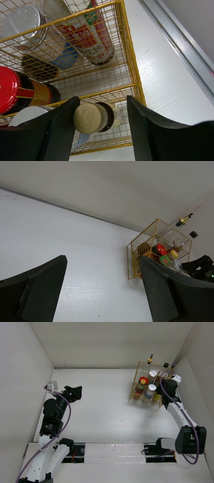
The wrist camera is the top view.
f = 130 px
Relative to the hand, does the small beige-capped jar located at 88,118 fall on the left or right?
Pretty sure it's left.
